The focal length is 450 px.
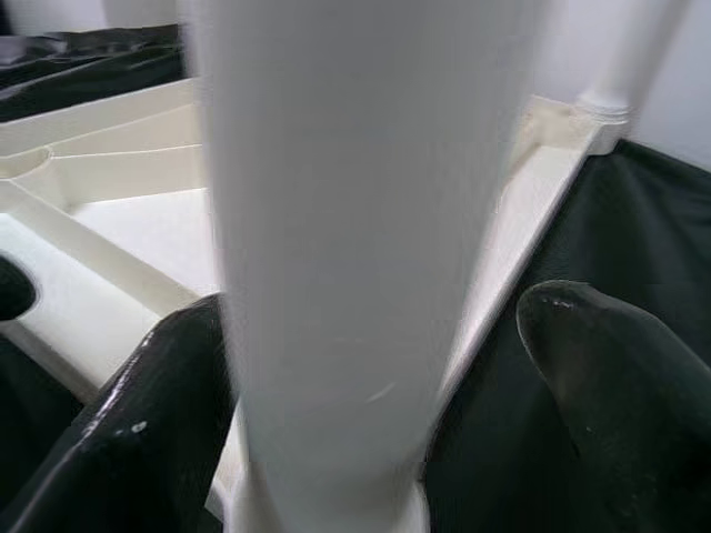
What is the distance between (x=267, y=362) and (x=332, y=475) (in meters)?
0.022

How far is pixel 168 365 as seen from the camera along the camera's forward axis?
0.209 ft

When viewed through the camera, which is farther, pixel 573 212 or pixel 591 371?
pixel 573 212

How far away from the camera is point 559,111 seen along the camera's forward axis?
0.430 metres

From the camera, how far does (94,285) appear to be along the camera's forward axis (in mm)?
181

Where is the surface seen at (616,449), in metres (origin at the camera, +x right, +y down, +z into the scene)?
(0.039, 0.028, 0.067)

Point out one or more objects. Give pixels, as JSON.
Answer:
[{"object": "table leg", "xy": [356, 223]}]

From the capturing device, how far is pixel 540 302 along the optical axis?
9.2 centimetres

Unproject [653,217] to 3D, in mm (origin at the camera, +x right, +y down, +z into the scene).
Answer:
(248, -37, 374)

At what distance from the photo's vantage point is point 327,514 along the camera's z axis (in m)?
0.076

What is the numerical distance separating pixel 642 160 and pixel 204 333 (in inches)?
17.53

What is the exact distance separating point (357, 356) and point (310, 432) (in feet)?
0.053

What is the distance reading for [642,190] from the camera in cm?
39.6

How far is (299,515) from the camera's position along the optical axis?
77 millimetres

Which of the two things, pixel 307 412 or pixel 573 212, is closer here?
pixel 307 412

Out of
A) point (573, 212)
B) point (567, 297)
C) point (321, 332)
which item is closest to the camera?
point (321, 332)

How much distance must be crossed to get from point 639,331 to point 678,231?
1.217ft

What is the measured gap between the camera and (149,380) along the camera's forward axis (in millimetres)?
62
